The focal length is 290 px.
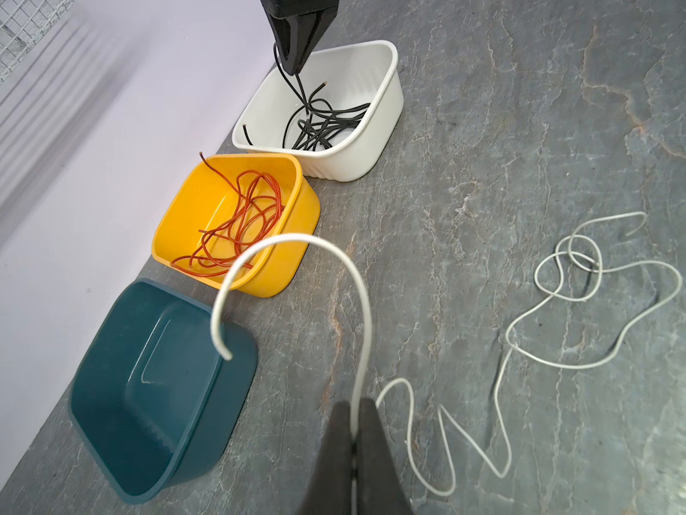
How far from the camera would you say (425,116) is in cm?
35.0

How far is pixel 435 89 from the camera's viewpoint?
36.2 cm

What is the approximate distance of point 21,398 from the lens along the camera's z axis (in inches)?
19.39

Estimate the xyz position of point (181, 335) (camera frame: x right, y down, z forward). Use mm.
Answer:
(-223, 100, 405)

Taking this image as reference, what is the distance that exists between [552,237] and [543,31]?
0.797 feet

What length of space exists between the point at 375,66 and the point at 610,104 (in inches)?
9.96

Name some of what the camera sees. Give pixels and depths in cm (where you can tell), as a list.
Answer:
- counter (511, 134): 28.6 cm
- empty teal bin (145, 401): 38.6 cm
- white cable (293, 237)

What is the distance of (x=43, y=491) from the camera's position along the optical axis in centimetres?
42.2

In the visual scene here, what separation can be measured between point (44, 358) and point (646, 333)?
30.60 inches

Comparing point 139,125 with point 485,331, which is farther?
point 139,125

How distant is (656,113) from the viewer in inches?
9.07

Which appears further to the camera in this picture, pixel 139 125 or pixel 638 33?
pixel 139 125

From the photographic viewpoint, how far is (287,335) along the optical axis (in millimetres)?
320

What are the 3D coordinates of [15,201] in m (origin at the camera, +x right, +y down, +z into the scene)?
(-0.486, -0.077, 0.437)

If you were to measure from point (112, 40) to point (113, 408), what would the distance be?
52.2cm

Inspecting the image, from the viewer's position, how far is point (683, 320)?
0.178 meters

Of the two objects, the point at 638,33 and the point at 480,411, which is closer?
the point at 480,411

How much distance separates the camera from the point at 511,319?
223 millimetres
